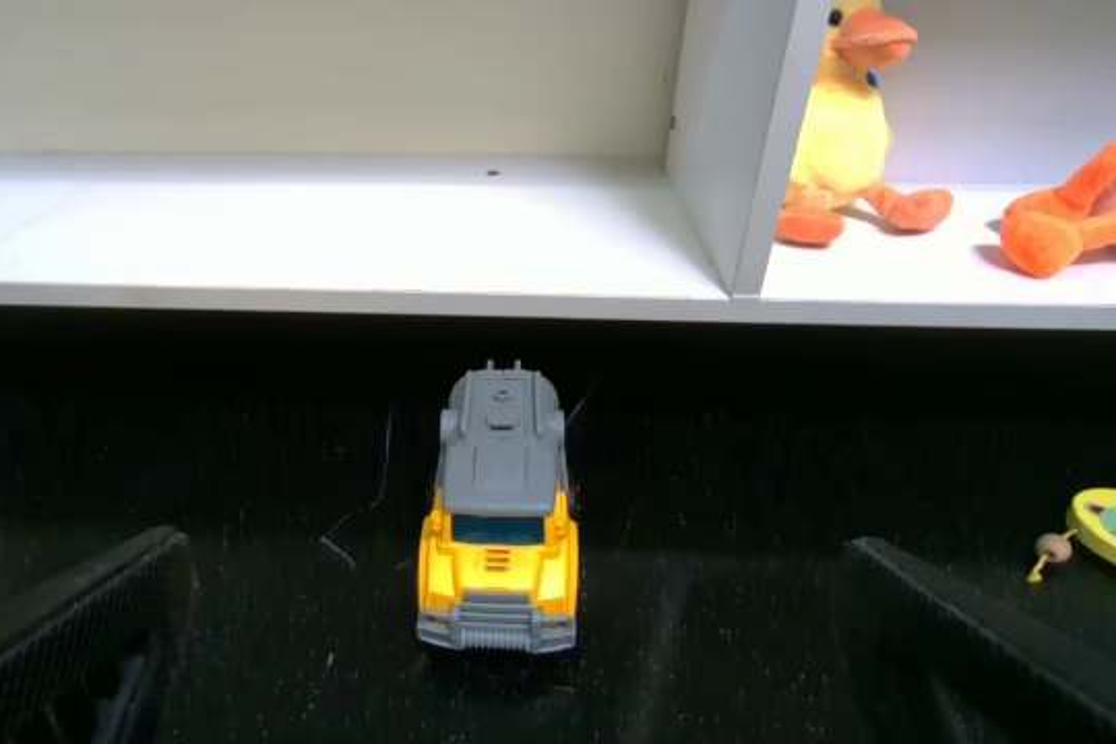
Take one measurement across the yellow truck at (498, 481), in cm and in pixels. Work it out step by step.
Real size ≈ 11.0 cm
Edge pixels: (498, 370), (498, 647)
Size in the image = 647 - 370 = 277 px
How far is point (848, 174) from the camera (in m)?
0.346
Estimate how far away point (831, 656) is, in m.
0.251
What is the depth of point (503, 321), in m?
0.462
